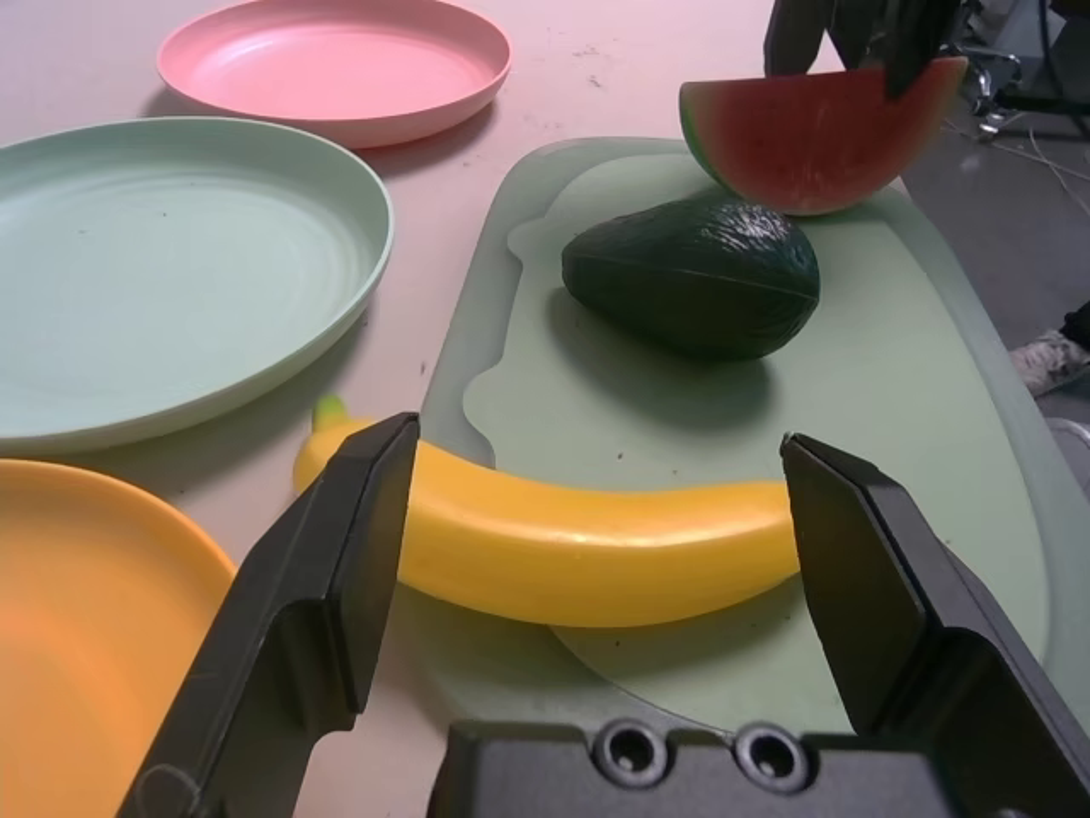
If the banana is going to bump into the dark green avocado by moving sideways, it has to move which way in the picture, left or right? right
If you cropped inward from the right edge of this photo, which would be cut off first, the banana or the dark green avocado? the dark green avocado
Is a left pan the correct fix for the watermelon wedge being off-centre? no
If you stood opposite the camera facing the lens, which side is the watermelon wedge on, left or right? left
If the two objects were slid sideways until they lined up along the camera's line of sight, which would block the other from view, the banana or the watermelon wedge? the banana
For the pink plate located at 358,72 to come early in a sideways sweep across the picture, which side should the sweep start on, left or right? left
